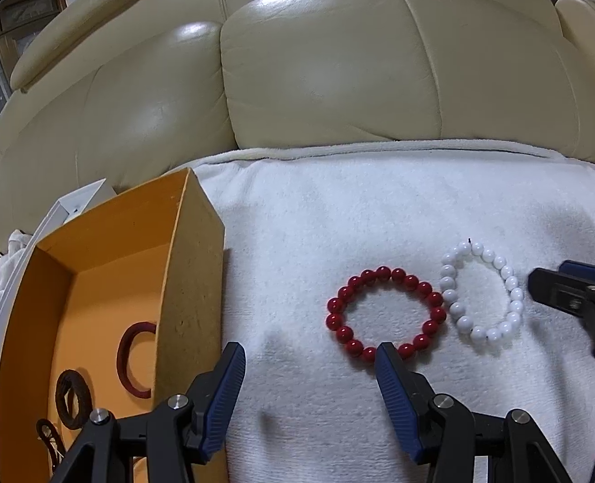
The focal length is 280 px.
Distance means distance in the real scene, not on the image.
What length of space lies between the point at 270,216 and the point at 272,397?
0.144 meters

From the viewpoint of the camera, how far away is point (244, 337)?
0.510 feet

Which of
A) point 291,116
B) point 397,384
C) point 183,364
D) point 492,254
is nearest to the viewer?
point 397,384

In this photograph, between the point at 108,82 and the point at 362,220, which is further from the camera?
the point at 108,82

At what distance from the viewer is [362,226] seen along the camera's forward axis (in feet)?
0.660

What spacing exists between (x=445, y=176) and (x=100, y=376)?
337 millimetres

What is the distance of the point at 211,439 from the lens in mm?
64

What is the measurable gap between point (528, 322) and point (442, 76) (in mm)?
268

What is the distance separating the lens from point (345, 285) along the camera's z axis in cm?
16.7

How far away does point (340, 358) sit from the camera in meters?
0.136

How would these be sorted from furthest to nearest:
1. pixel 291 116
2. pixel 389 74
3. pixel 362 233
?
pixel 291 116, pixel 389 74, pixel 362 233

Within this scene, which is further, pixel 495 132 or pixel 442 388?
pixel 495 132

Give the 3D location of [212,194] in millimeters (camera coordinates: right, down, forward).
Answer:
(-87, -50, 277)

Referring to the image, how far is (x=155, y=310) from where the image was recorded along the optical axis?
176mm

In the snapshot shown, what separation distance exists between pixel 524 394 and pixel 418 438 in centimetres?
9.8

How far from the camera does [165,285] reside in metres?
0.112

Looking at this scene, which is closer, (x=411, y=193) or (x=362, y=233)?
(x=362, y=233)

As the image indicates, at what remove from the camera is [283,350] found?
0.477ft

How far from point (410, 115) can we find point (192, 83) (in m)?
0.278

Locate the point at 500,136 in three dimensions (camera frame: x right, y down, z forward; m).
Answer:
(0.246, -0.140, 0.260)

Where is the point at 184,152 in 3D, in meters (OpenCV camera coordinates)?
(-0.148, -0.120, 0.334)

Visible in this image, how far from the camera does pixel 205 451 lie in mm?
58

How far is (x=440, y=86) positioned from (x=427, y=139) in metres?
0.067
